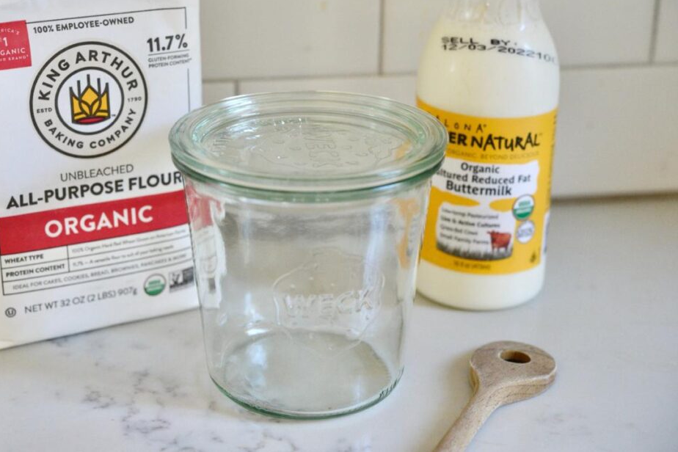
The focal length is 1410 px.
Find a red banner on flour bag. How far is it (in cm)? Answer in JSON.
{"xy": [90, 223], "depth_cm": 60.5}
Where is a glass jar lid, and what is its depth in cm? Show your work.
Position in the image: (307, 141)
Opposite edges: (169, 141), (445, 141)
Apparent size = 445 - 169 = 276 px
True size ~ 11.2 cm
Depth = focal length * true size / apparent size = 1410 * 11.2 / 276 = 57.2 cm
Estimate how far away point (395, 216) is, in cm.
57.7
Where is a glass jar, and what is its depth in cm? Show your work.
Position in the image: (305, 243)
Opposite edges: (303, 417), (310, 92)
Apparent size = sqrt((310 - 303)**2 + (417 - 92)**2) = 325 px
True size ~ 13.6 cm
Depth = focal length * true size / apparent size = 1410 * 13.6 / 325 = 59.0 cm
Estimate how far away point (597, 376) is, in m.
0.597
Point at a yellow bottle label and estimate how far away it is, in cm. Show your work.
Position in the image: (491, 194)
Opposite edges: (472, 271), (508, 118)
Apparent size = sqrt((508 - 472)**2 + (271 - 118)**2) = 157 px
True size ~ 6.9 cm
Depth = focal length * true size / apparent size = 1410 * 6.9 / 157 = 62.0 cm
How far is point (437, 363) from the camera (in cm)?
60.6
